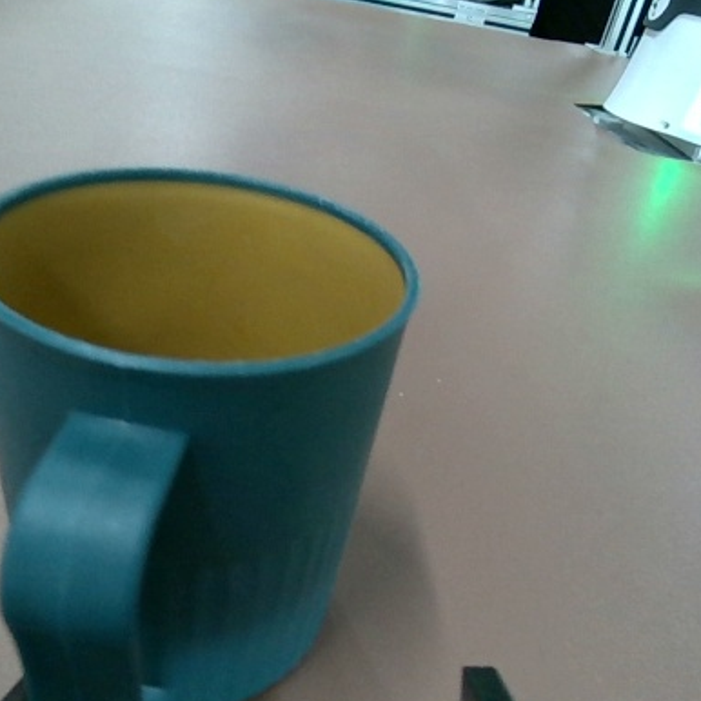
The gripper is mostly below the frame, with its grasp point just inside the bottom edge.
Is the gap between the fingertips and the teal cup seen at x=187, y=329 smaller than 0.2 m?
Yep
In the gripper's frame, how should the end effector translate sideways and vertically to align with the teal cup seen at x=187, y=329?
0.020 m left; 0.082 m up
